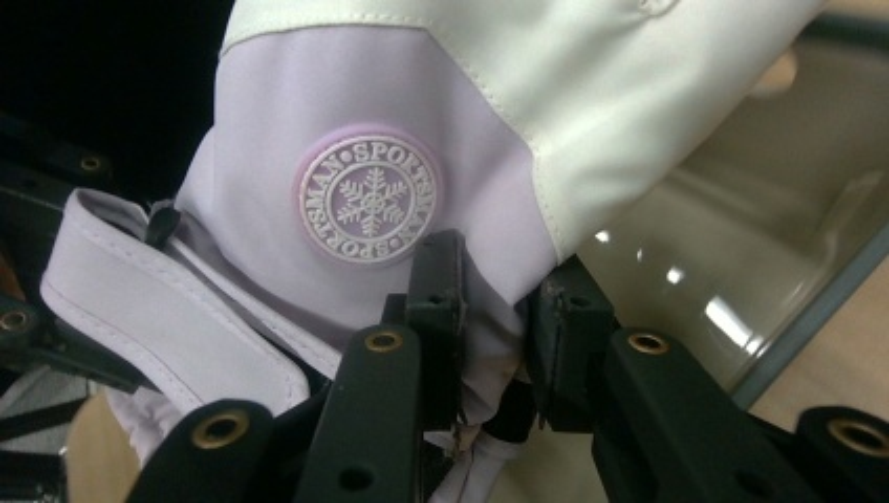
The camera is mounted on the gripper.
grip width for the round snowflake badge = 27 millimetres
